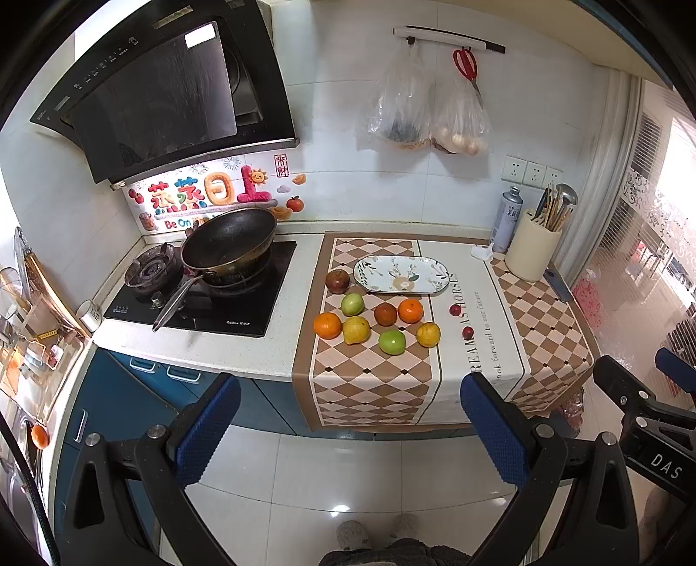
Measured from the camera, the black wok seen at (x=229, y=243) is 31.5 inches away.
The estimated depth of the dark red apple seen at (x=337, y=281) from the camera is 27.4 inches.
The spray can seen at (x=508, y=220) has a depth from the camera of 30.0 inches.
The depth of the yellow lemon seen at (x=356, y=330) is 23.3 inches.
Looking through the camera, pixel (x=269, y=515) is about 33.8 inches away.
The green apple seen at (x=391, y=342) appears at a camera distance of 22.5 inches.
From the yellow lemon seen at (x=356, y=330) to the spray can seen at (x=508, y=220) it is 25.3 inches.
